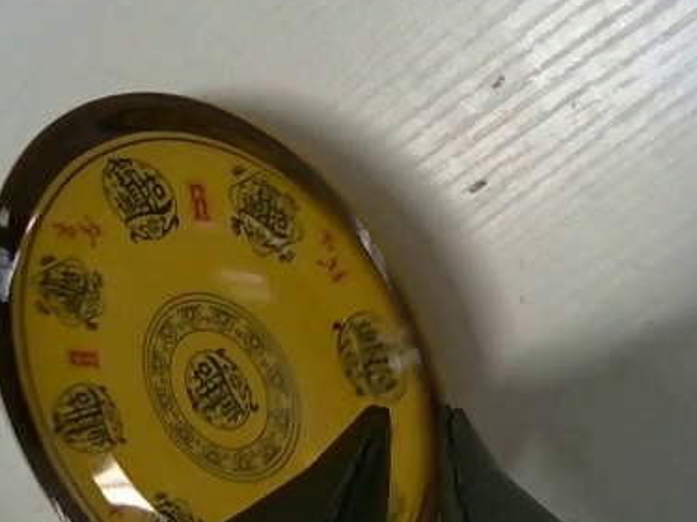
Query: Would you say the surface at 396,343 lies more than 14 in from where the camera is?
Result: no
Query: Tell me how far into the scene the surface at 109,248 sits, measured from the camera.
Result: 21.7 cm or so.
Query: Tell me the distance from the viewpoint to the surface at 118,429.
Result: Around 23.0 cm.
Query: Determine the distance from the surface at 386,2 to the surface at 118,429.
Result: I'd say 14.9 cm.
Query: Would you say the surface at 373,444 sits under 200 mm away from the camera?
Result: yes
